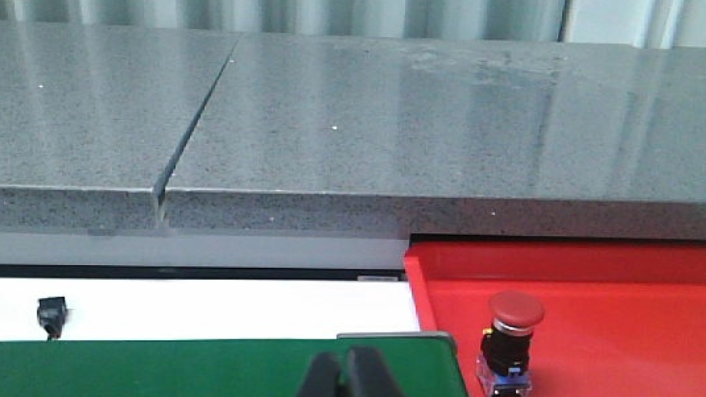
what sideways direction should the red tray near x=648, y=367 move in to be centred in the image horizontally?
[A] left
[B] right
[A]
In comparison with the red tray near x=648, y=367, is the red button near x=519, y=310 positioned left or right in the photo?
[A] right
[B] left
[B]
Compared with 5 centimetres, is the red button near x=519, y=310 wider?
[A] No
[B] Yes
[A]
